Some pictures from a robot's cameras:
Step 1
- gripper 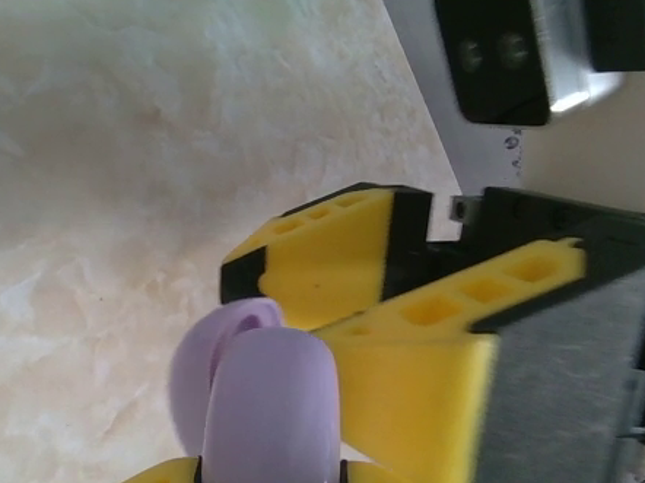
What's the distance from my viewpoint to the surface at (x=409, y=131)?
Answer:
About 55.4 cm
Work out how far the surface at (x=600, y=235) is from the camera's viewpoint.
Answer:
About 12.5 cm
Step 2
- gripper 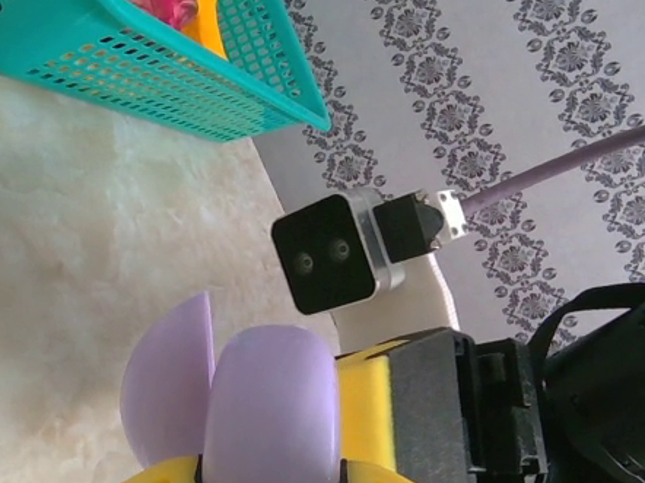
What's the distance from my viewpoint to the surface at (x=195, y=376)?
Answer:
About 10.8 cm
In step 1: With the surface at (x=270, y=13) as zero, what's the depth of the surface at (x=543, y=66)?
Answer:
About -26.5 cm
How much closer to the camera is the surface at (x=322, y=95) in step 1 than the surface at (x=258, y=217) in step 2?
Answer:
14.6 cm
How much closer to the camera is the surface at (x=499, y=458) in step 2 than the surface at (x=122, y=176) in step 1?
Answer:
9.2 cm
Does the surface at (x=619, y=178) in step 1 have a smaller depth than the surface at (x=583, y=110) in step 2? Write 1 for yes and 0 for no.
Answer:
1
